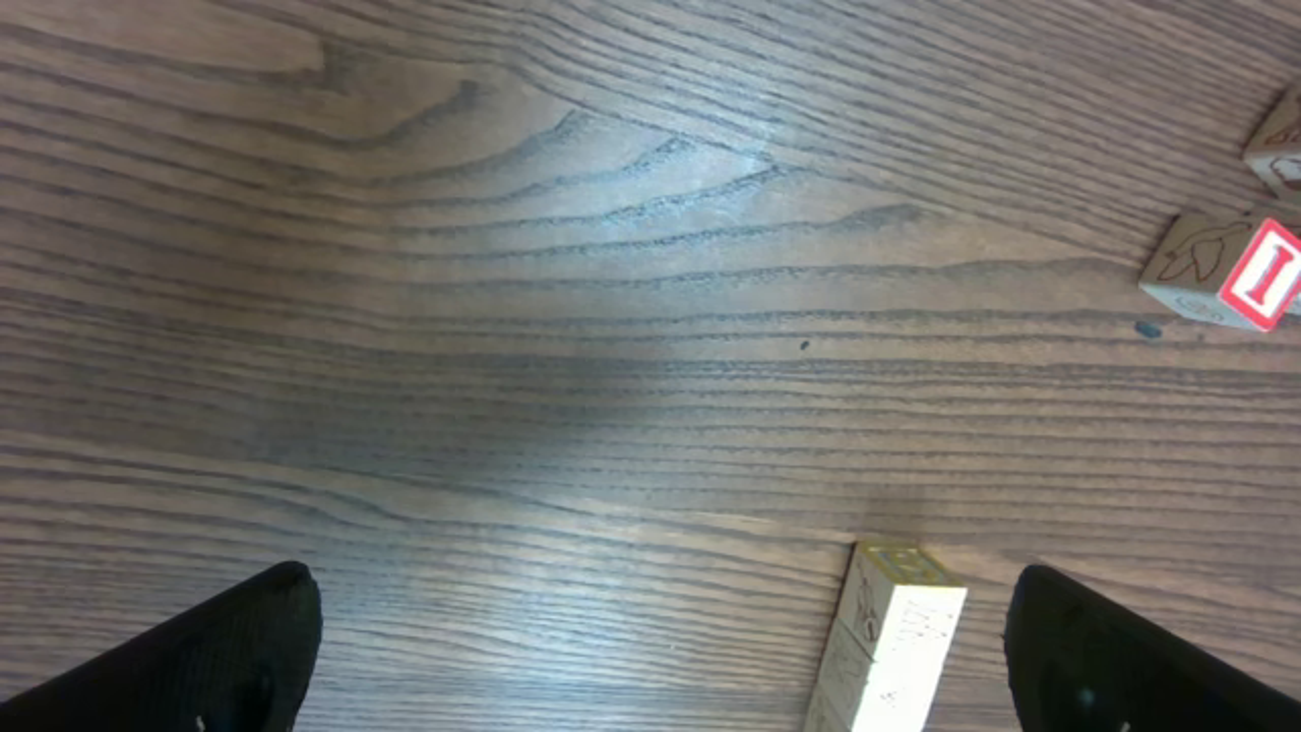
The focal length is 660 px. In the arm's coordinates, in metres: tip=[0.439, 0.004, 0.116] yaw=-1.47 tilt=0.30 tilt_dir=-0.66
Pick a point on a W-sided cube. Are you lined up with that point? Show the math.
W-sided cube: pixel (1222, 273)
Spot straight below the gripper: (570, 384)
Offset right in the picture ≈ 0.216 m
Offset up in the picture ≈ 0.037 m
Picture right, in the arm's axes = (cos(yaw), sin(yaw)) = (cos(-1.47), sin(-1.47)) = (0.101, -0.995)
Picture up, in the arm's axes = (-sin(yaw), cos(yaw)) = (0.995, 0.101)
Move = offset right × picture right + offset up × picture up = 0.216 × (0.101, -0.995) + 0.037 × (0.995, 0.101) = (0.059, -0.211) m
Goal = tip + move = (0.439, 0.004) + (0.059, -0.211) = (0.498, -0.207) m
Length of the move = √(0.059² + (-0.211)²) = 0.219 m
Lined up (within 0.02 m)? 0.219 ≥ 0.02, so no
